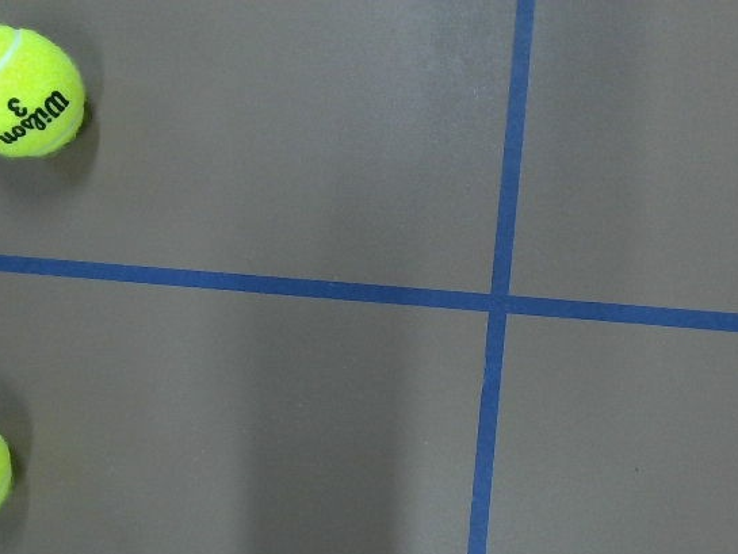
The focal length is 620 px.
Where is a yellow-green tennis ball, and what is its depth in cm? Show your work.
Location: (16, 84)
Edges: (18, 29), (18, 156)
Span in pixels = 156 − 29 = 127 px
True span ≈ 6.5 cm
Depth = focal length × true span / span in pixels = 620 × 6.5 / 127 = 31.7 cm
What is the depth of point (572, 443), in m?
0.35
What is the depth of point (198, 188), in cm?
37.1
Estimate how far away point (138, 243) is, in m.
0.37
